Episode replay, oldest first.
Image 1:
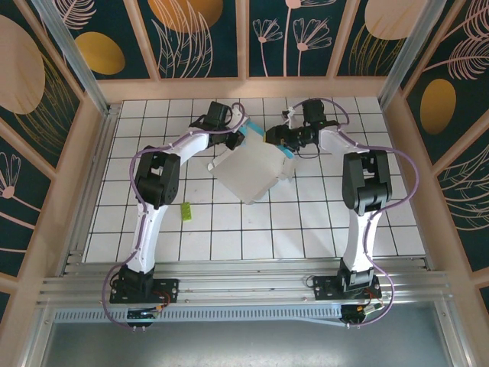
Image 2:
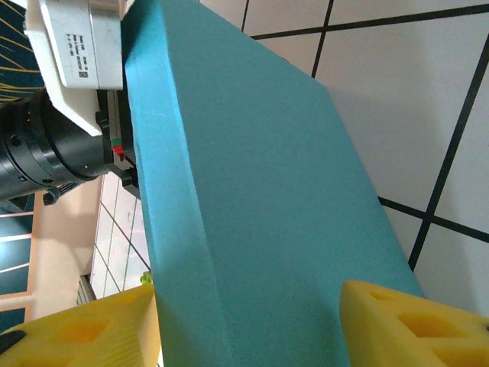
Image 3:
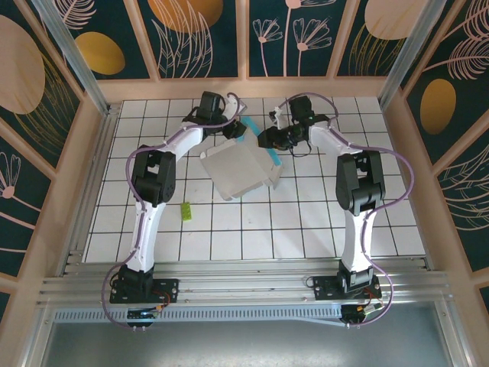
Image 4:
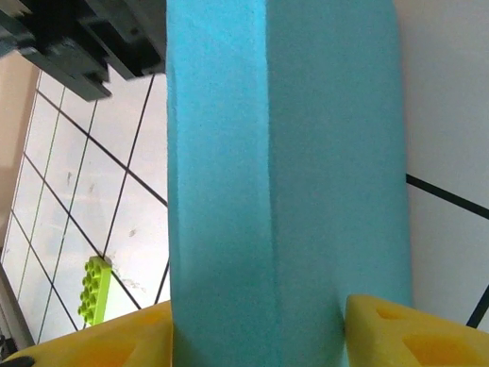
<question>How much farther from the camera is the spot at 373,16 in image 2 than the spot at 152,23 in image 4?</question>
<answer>64 mm</answer>
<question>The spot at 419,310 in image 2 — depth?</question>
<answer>~70 mm</answer>
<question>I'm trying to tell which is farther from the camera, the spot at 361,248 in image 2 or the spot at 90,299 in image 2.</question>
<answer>The spot at 90,299 in image 2</answer>
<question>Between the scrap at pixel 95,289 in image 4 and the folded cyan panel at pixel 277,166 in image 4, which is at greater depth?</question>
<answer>The scrap</answer>
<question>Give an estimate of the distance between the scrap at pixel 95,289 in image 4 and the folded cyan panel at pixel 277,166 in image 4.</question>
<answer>~352 mm</answer>
